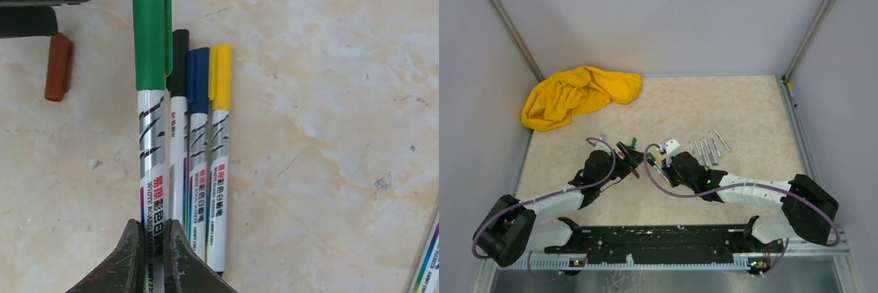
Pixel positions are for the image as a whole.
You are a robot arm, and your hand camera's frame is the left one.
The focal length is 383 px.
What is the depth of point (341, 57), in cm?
23.1
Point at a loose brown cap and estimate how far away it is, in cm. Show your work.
Pixel: (58, 67)
Edges: (56, 100), (63, 33)
Size in the image = sqrt((63 - 56)^2 + (100 - 33)^2) = 67 px
Real size ≈ 4.2 cm
Distance = focal length * real size / size in the image = 383 * 4.2 / 67 = 24.0 cm
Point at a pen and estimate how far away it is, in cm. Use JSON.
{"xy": [151, 164], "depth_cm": 13.9}
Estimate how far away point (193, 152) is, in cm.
22.1
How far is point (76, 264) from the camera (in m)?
0.227
